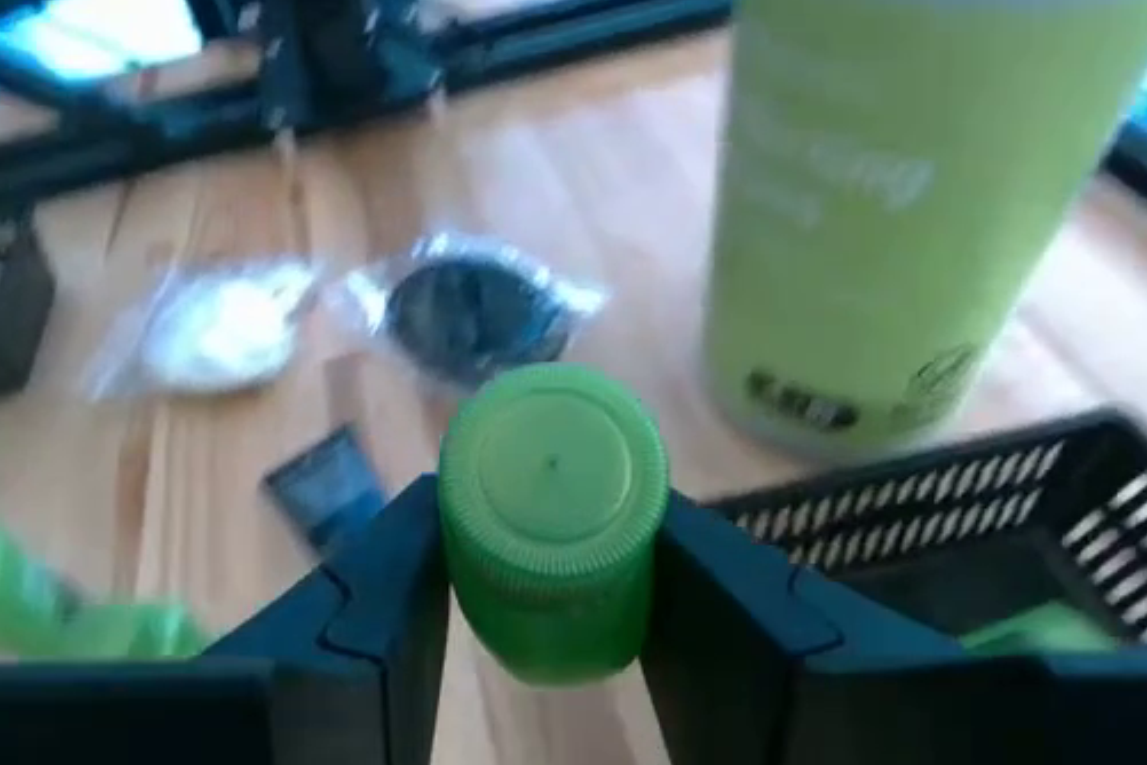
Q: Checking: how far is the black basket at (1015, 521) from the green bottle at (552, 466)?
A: Best guess: 0.256 m.
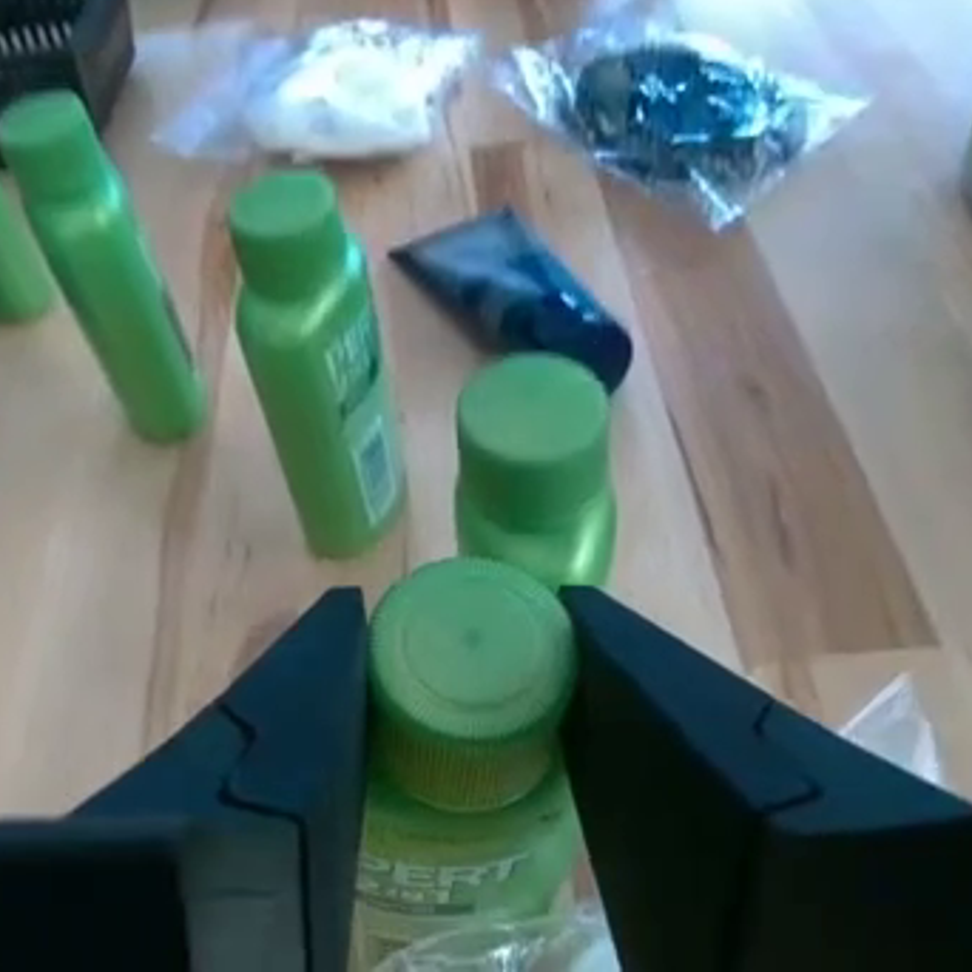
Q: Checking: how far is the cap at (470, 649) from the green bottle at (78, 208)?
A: Best guess: 0.174 m.
